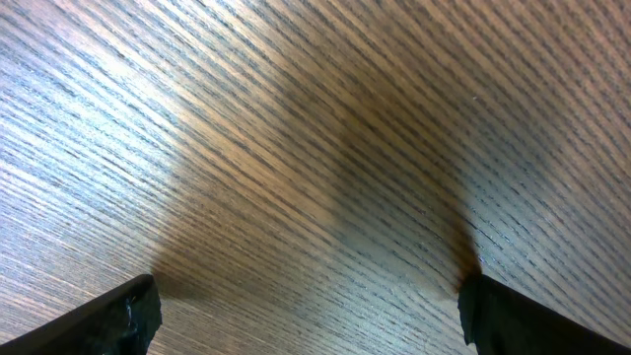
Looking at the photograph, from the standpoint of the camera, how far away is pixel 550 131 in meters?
0.08

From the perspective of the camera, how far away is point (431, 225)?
0.09 metres

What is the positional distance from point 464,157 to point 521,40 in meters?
0.03

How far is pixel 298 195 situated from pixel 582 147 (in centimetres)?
7.3

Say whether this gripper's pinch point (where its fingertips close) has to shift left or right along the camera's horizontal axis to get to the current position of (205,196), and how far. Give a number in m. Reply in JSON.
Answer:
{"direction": "left", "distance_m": 0.029}

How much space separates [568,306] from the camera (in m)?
0.10

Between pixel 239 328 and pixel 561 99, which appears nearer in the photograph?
pixel 561 99

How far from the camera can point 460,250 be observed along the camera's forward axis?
3.65 inches

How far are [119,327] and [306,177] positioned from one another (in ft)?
0.19

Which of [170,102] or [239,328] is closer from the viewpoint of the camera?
[170,102]

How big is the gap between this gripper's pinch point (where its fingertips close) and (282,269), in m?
0.01

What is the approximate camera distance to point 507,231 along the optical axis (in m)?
0.09

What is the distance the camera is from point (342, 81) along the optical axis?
0.07 meters

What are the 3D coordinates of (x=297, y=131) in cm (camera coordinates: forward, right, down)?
(7.9, -0.5, -1.1)

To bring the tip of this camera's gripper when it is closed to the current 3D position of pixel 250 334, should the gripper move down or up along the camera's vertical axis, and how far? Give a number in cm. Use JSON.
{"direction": "down", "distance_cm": 2.0}

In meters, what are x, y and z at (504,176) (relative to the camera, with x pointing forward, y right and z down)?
(0.083, 0.049, -0.001)

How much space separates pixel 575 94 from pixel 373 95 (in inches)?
1.86

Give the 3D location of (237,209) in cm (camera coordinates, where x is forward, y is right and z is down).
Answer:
(8.8, -2.2, 0.9)

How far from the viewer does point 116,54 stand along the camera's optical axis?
72mm

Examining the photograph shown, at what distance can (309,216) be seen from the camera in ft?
0.29

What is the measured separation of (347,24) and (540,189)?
67mm

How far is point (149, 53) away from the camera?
7.2cm

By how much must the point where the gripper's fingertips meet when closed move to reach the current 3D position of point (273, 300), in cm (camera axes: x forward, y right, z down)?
(0.7, -1.3, 0.5)

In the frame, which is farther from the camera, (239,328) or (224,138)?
(239,328)

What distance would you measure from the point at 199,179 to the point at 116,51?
35 mm
